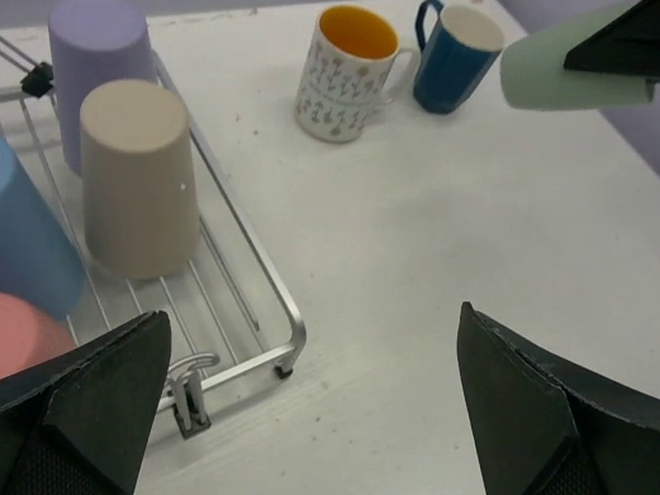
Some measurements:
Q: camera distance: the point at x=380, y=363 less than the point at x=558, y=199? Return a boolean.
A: True
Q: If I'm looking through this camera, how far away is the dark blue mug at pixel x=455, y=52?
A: 55.4 cm.
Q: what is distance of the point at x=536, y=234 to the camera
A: 57.2 cm.
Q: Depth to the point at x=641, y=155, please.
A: 74.7 cm.
